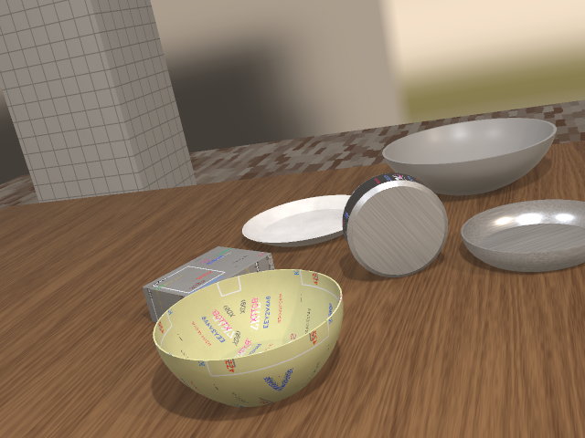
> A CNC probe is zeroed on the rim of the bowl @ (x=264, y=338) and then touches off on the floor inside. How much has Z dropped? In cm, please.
approx. 4.6 cm
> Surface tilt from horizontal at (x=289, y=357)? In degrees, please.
approx. 80°
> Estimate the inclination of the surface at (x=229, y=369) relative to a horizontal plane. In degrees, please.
approx. 83°
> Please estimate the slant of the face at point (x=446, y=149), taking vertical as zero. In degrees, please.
approx. 41°
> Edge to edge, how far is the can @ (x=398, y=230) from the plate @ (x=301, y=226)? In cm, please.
approx. 7.6 cm
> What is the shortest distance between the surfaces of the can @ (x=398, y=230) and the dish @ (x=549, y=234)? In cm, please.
approx. 1.6 cm
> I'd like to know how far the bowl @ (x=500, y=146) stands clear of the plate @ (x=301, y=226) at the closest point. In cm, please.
approx. 4.5 cm
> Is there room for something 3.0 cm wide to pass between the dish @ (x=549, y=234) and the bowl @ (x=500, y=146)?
yep
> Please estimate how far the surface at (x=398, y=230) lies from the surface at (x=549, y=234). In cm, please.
approx. 14.2 cm
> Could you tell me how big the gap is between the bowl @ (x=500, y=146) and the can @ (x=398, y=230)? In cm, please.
approx. 11.1 cm
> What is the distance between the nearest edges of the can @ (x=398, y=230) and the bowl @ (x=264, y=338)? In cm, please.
approx. 7.4 cm
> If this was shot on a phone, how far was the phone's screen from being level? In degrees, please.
approx. 73°
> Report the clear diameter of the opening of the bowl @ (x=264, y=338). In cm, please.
approx. 12.6 cm
